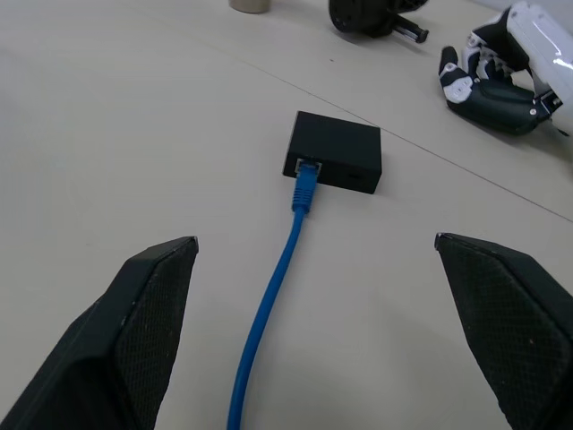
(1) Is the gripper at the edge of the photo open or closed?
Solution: It is open.
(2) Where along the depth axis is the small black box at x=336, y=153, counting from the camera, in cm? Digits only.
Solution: 20.8
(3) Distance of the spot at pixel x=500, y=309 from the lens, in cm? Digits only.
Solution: 7.2
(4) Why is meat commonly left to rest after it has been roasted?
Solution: Resting allows the juices to redistribute, so that the meat stays moist when it is carved.
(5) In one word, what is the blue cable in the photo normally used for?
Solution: Networking
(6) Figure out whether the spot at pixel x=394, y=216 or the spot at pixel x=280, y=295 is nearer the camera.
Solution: spot at pixel x=280, y=295
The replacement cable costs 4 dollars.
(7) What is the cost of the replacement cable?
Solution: The replacement cable costs 4 dollars.
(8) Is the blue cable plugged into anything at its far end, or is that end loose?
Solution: The far end of the blue cable is plugged into the black box.
